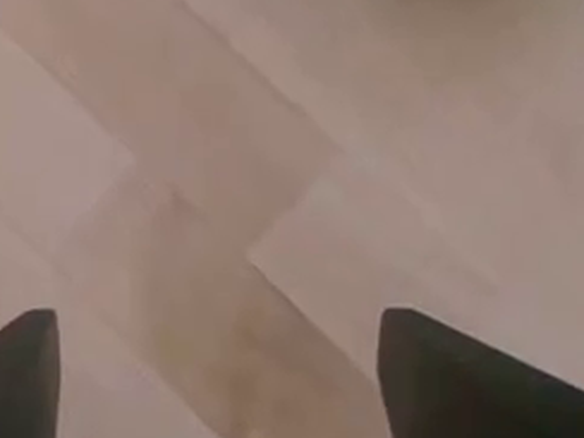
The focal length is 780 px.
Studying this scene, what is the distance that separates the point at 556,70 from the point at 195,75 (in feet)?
0.37

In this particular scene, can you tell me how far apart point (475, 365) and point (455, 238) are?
0.16 meters

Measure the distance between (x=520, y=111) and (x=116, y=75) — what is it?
0.13m

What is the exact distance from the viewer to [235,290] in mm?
251

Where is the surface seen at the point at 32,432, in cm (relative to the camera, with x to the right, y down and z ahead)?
(-3.1, 2.5, 8.8)

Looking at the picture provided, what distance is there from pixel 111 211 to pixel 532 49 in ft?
0.47

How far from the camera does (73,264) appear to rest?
0.25 m

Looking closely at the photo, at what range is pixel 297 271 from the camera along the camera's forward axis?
0.823ft

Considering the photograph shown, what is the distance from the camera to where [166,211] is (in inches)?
9.96

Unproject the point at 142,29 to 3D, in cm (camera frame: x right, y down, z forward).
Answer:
(-5.1, -6.4, 25.7)

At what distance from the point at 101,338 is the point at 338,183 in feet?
0.30

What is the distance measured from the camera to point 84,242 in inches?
9.94

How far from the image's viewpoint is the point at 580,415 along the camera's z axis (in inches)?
3.10

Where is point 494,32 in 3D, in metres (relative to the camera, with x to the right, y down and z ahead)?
(0.061, -0.058, 0.255)

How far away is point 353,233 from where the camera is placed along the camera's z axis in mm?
251

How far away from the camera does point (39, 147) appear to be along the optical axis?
0.837ft

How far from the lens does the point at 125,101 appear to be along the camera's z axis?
0.26 metres
